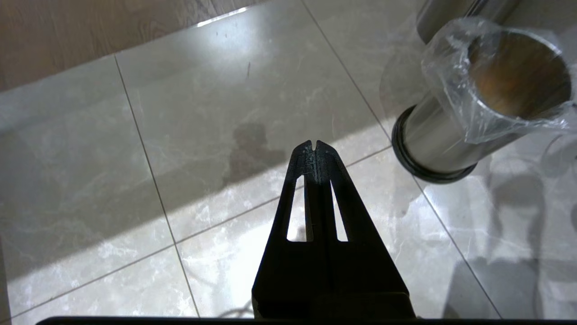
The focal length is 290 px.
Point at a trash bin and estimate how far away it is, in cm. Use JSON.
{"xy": [497, 72], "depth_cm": 60.5}
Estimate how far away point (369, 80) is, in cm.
86.1
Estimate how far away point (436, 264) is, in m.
0.685
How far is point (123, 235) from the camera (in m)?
0.693
